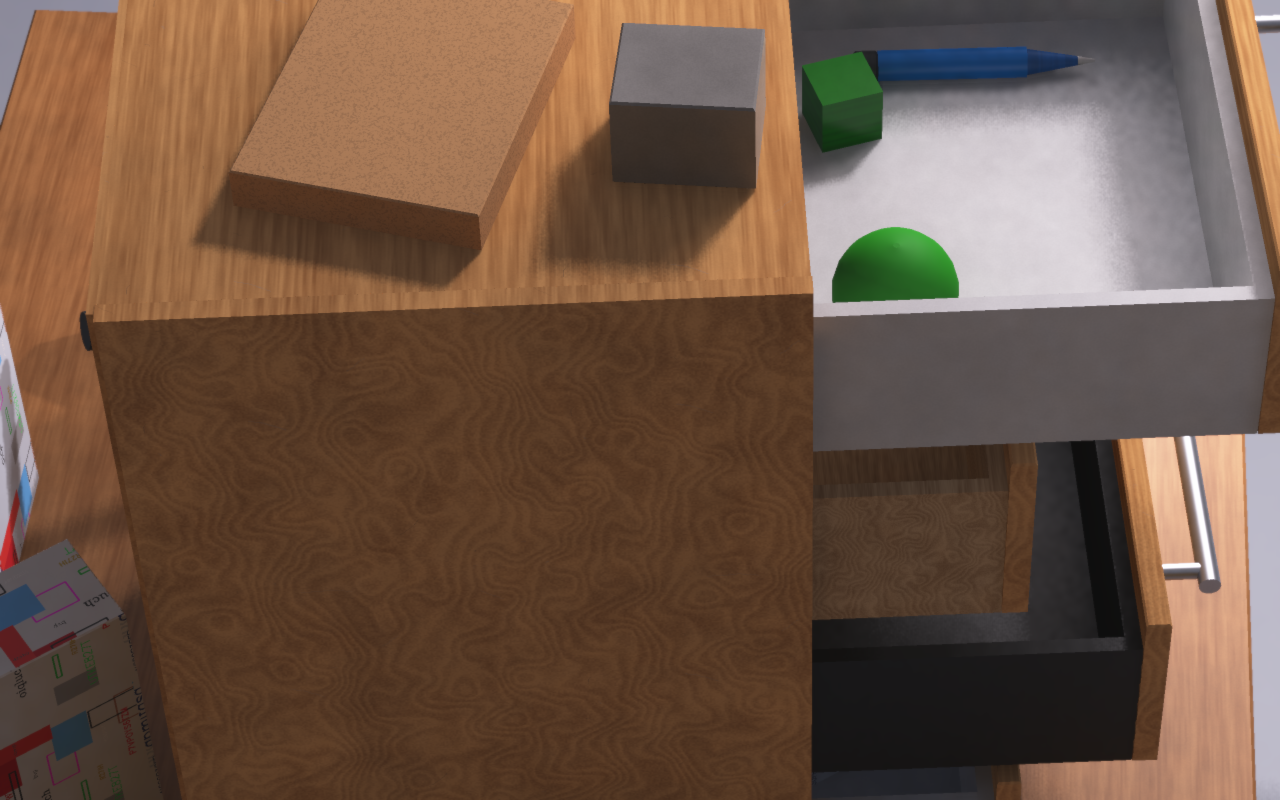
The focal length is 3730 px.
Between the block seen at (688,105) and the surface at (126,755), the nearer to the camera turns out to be the block seen at (688,105).
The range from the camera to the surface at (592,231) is 1.57 metres.
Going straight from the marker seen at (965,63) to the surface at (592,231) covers 0.29 metres.
